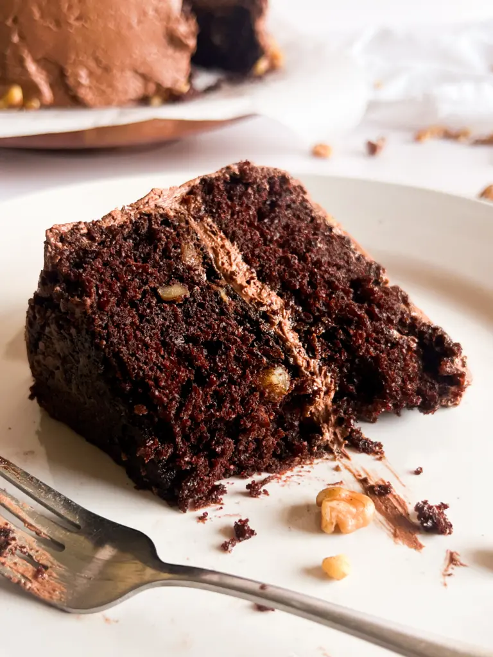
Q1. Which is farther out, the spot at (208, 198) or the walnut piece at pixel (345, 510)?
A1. spot at (208, 198)

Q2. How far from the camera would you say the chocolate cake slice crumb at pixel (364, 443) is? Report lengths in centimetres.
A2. 26.0

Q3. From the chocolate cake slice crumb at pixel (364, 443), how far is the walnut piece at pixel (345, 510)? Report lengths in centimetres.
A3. 2.7

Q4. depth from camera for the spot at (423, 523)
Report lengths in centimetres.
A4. 23.8

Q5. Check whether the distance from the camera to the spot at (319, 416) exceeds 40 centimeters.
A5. Nope.

